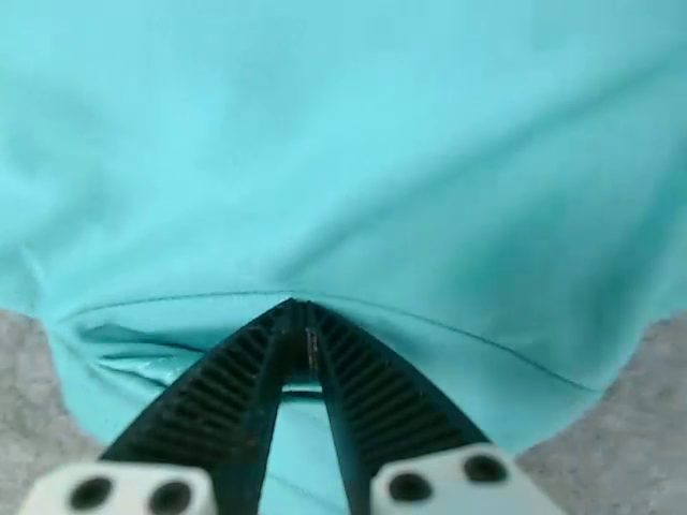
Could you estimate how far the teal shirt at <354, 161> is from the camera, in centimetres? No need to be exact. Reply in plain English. From the viewpoint of this photo, the teal shirt at <354, 161> is 11 cm away.
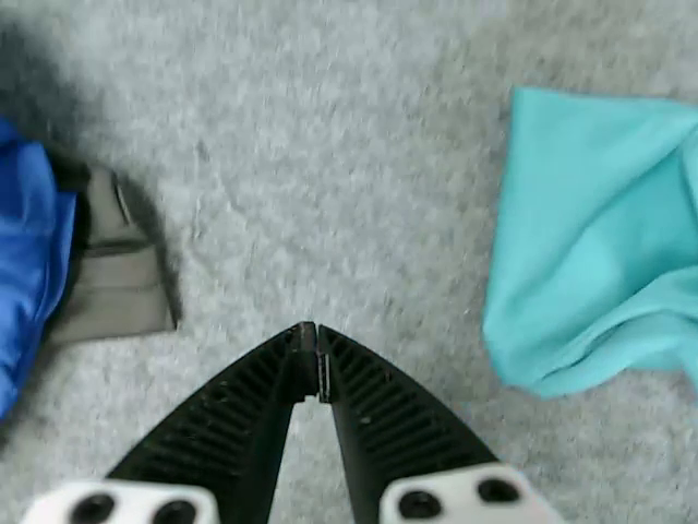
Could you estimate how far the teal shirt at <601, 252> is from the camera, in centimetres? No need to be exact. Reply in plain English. From the viewpoint of this photo, the teal shirt at <601, 252> is 23 cm away.
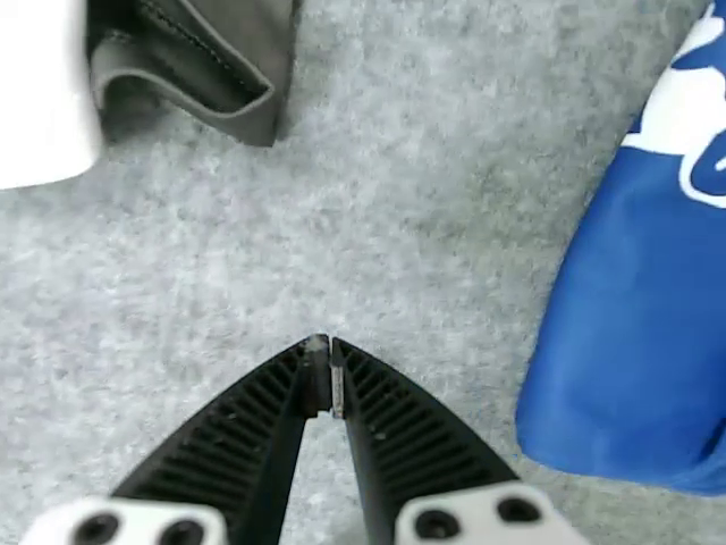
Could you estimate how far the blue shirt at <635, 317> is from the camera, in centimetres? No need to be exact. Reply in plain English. From the viewpoint of this photo, the blue shirt at <635, 317> is 16 cm away.
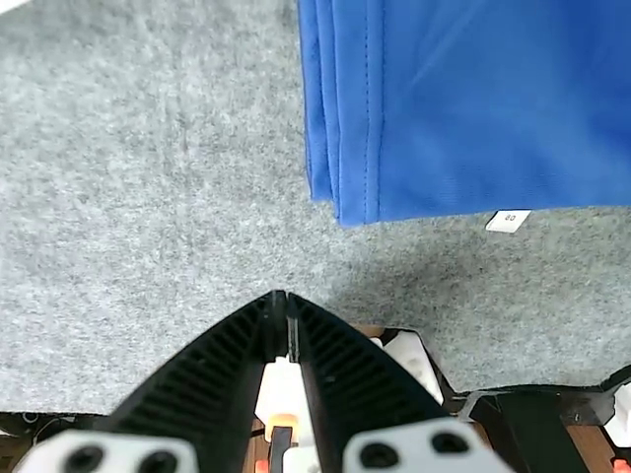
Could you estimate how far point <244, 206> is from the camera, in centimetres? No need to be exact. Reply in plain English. From the viewpoint of this photo, point <244, 206> is 19 cm away.
